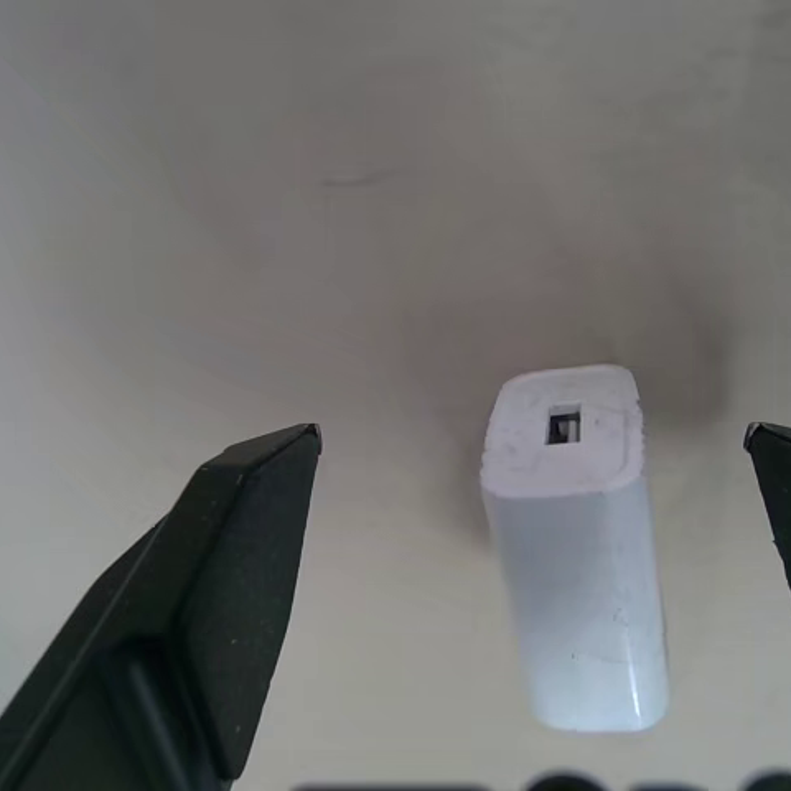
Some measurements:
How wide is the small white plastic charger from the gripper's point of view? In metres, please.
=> 0.023
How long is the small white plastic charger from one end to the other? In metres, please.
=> 0.065
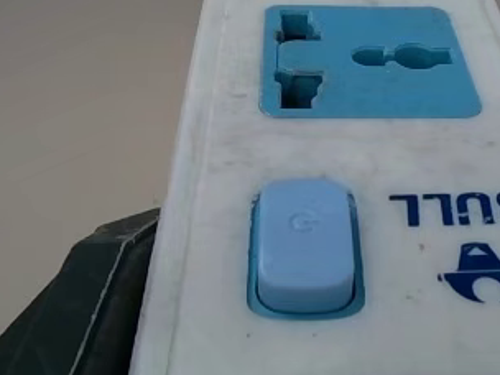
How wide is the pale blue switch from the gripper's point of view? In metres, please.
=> 0.011
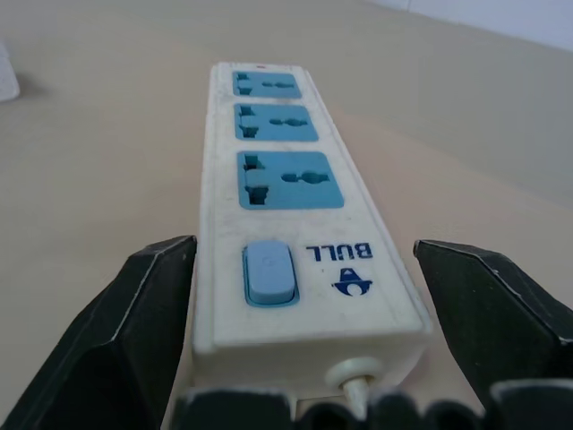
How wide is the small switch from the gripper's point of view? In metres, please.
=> 0.013
